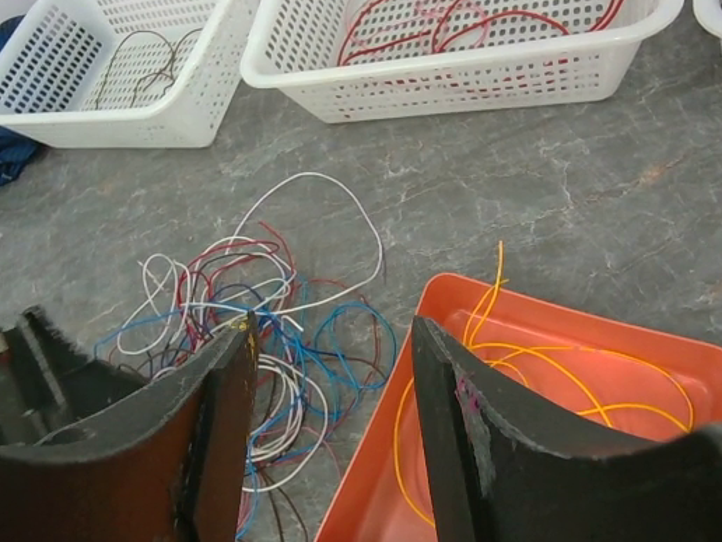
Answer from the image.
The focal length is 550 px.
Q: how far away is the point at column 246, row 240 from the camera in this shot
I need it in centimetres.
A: 53.0 centimetres.
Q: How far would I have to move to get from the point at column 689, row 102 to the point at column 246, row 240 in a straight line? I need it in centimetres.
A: 39.7 centimetres.
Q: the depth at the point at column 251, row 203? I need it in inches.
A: 21.7 inches.
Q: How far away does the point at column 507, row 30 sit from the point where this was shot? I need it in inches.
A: 20.6 inches.
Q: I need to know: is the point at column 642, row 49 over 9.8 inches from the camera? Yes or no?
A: Yes.
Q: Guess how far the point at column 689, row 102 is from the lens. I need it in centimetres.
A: 43.4 centimetres.
